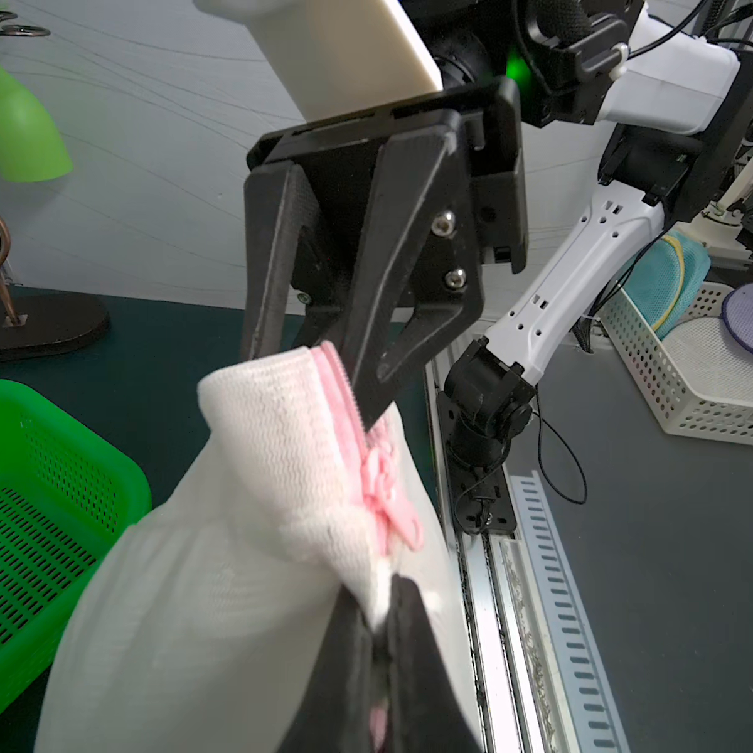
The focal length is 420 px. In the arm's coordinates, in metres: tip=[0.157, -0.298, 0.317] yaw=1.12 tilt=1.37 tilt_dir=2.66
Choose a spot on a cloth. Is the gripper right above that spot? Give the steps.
Cloth: at (297, 511)
Going straight down, the gripper lands at: (381, 602)
Error right in the picture: about -0.020 m
Error up in the picture: about 0.011 m
Picture right, in the arm's axes = (cos(yaw), sin(yaw)) = (cos(1.12), sin(1.12)) = (0.436, 0.900)
Picture up, in the arm's axes = (-sin(yaw), cos(yaw)) = (-0.900, 0.436)
Move = error right * picture right + error up * picture up = -0.020 * (0.436, 0.900) + 0.011 * (-0.900, 0.436) = (-0.019, -0.013) m
Target = tip + move = (0.157, -0.298) + (-0.019, -0.013) = (0.138, -0.311) m
Length of the move = sqrt((-0.019)^2 + (-0.013)^2) = 0.023 m
Lined up (within 0.02 m)? 0.023 >= 0.02, so no
